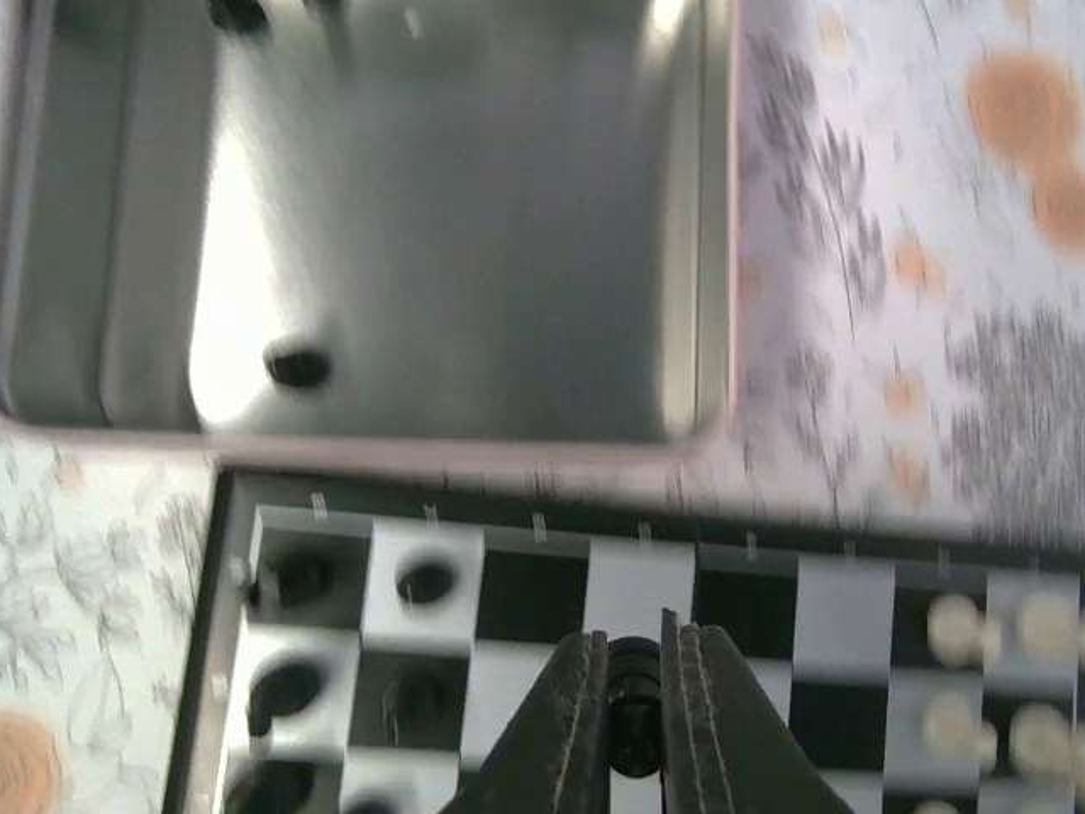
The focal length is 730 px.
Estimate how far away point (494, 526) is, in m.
0.21
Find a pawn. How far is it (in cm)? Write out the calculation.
Pixel: (965, 635)
Edges: (964, 597), (964, 665)
Size in the image = 665 − 597 = 68 px
Actual size ≈ 2.2 cm
Distance from the camera = focal length × actual size / size in the image = 730 × 2.2 / 68 = 23.6 cm
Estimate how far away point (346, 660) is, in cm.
20.5
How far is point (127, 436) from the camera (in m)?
0.17
